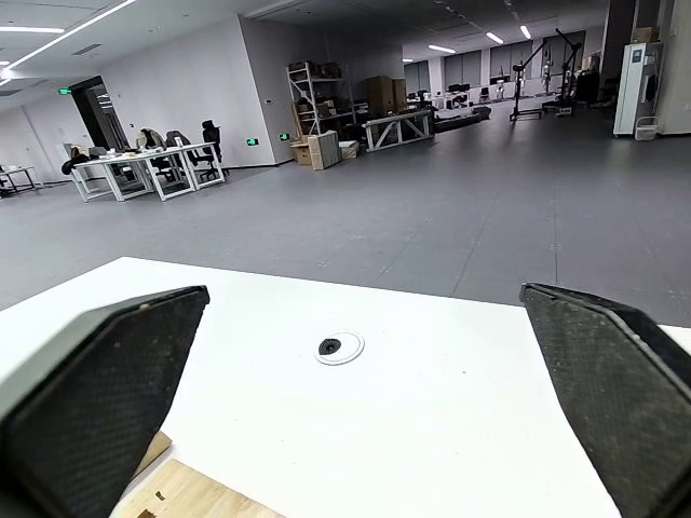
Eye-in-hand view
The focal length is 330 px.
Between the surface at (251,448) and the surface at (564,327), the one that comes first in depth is the surface at (564,327).
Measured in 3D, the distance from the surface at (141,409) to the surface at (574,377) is 9.5 centimetres.
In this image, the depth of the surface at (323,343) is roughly 39.2 centimetres.
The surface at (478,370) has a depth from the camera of 31.9 centimetres.
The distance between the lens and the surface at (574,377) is 7.5 centimetres.
